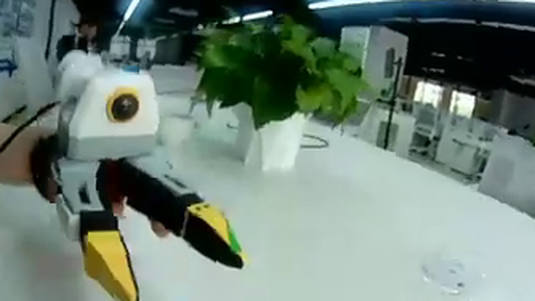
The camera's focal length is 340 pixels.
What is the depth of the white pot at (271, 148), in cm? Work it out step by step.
True size ~ 13.9 cm
Edges: (237, 135), (300, 144)
Apparent size = sqrt((300 - 237)**2 + (144 - 135)**2) = 64 px
Depth = focal length * true size / apparent size = 340 * 13.9 / 64 = 73.8 cm
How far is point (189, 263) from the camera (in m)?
0.346
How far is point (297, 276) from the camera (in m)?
0.347
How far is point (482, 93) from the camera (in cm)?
392.6
